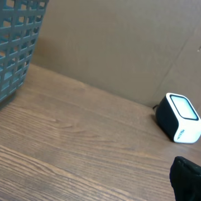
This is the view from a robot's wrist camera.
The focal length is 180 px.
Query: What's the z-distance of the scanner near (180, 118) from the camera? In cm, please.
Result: 45.7 centimetres.
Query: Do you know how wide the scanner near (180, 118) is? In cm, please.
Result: 14.0 centimetres.
